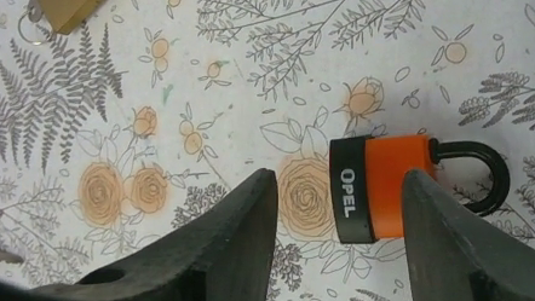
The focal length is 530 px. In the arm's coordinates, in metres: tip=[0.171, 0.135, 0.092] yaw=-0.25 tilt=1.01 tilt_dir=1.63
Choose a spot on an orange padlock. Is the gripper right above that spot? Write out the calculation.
Orange padlock: pixel (373, 162)
Spot straight below the gripper: (431, 169)
Error right in the picture ≈ -0.017 m
Error up in the picture ≈ 0.004 m
Picture right, in the arm's axes = (cos(yaw), sin(yaw)) = (cos(-0.25), sin(-0.25)) = (0.969, -0.247)
Picture up, in the arm's axes = (-sin(yaw), cos(yaw)) = (0.247, 0.969)
Move = error right · picture right + error up · picture up = -0.017 · (0.969, -0.247) + 0.004 · (0.247, 0.969) = (-0.015, 0.008) m
Target = tip + move = (0.171, 0.135) + (-0.015, 0.008) = (0.156, 0.143) m
Distance to move = √((-0.015)² + 0.008²) = 0.017 m
Lined up (within 0.02 m)? 0.017 < 0.02, so yes
